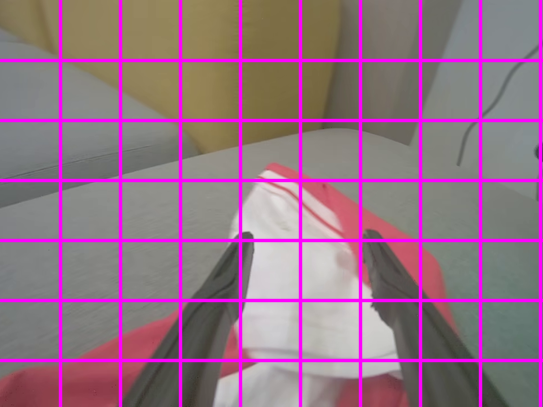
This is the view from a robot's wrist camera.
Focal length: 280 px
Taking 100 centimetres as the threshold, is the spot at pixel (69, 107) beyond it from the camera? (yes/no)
No
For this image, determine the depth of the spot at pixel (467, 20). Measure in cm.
59.3
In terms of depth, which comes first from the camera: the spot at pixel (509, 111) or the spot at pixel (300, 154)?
spot at pixel (300, 154)
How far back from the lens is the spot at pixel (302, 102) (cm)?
61.5
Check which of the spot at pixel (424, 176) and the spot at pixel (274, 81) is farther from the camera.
spot at pixel (274, 81)
